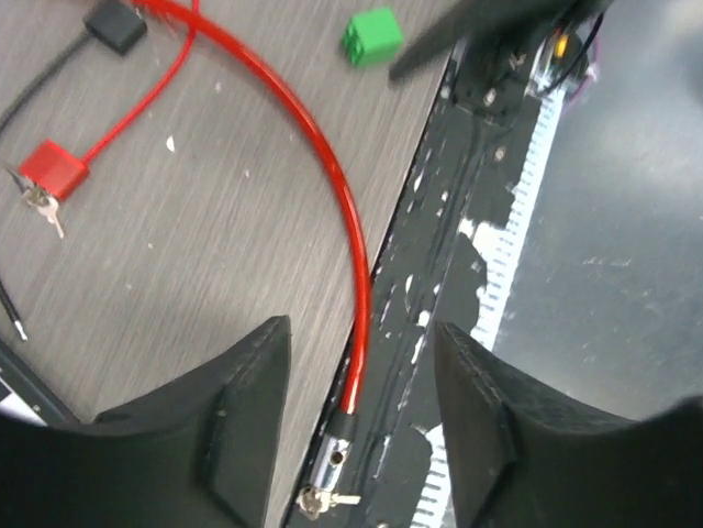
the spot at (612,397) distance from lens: 0.456 m
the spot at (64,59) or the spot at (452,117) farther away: The spot at (452,117)
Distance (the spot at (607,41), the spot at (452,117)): 0.222 m
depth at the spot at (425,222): 0.431 m
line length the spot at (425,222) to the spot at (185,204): 0.206 m
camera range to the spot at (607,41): 0.509 m
